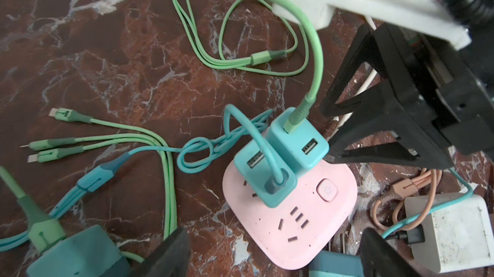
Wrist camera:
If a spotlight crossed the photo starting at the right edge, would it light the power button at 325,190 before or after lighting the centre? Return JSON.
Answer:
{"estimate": "before"}
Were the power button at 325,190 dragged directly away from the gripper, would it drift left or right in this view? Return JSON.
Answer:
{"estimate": "right"}
